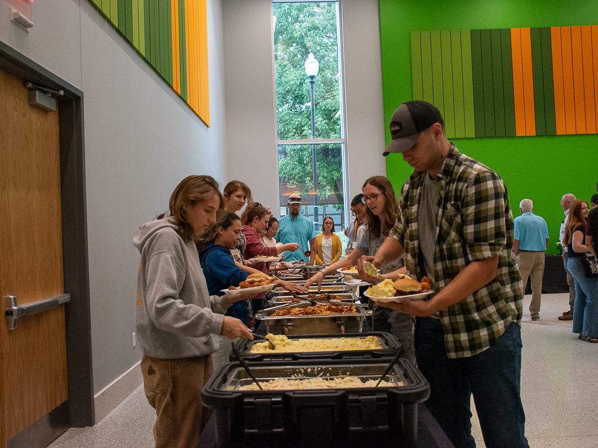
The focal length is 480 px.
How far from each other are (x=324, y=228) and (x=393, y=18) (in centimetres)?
468

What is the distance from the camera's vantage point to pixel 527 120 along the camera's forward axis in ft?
30.0

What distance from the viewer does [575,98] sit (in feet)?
30.0

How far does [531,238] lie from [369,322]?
4326 mm

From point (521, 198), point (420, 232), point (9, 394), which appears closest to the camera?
point (420, 232)

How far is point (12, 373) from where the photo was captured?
2502 mm

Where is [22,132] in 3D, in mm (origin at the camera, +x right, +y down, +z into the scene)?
(-1508, -501, 2651)

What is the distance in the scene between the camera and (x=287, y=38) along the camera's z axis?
969 cm

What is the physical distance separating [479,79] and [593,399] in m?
7.09

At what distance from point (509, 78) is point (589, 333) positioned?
577 cm

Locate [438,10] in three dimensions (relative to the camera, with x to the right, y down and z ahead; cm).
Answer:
(266, -409, 919)

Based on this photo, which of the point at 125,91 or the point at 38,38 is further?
the point at 125,91

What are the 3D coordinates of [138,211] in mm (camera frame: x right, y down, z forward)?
(-1403, -112, 4243)

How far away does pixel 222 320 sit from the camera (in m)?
1.57

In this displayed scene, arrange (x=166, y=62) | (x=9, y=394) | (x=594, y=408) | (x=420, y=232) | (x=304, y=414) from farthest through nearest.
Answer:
(x=166, y=62)
(x=594, y=408)
(x=9, y=394)
(x=420, y=232)
(x=304, y=414)

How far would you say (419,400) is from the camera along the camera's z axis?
3.92 ft

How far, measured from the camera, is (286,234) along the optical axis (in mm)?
7207

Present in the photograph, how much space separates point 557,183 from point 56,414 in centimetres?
910

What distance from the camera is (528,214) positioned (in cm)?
666

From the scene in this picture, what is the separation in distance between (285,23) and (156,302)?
362 inches

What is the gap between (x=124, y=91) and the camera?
397cm

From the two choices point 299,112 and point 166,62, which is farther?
point 299,112

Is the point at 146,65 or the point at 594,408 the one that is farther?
the point at 146,65
